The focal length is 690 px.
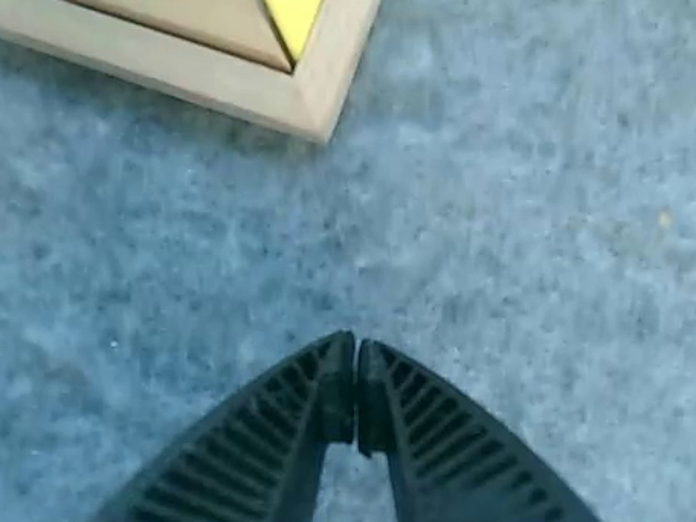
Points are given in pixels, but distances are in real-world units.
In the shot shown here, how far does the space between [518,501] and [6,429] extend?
103 mm

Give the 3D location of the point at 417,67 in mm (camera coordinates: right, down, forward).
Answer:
(15, -41, 145)

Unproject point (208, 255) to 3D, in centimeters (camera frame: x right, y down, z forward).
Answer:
(-2.8, -0.1, 14.3)

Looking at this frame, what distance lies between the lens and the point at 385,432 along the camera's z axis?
111 millimetres

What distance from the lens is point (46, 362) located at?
0.143 metres

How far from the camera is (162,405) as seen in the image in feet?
0.461

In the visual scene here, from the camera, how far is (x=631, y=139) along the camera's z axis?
0.140 metres

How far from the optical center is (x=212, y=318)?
142 mm

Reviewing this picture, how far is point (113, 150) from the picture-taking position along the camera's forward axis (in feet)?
0.485

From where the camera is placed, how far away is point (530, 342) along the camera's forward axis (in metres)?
0.137

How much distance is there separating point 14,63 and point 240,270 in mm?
67

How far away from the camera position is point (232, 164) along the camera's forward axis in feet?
0.478

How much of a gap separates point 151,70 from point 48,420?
0.072 m

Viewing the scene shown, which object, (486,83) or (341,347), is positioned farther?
(486,83)

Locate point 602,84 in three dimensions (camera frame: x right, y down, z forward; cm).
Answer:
(5.4, -3.8, 14.2)

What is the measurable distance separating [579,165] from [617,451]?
58 mm

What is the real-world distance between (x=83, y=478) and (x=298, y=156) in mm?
76

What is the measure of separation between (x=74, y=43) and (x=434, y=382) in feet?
0.326

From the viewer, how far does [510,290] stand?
0.454 ft
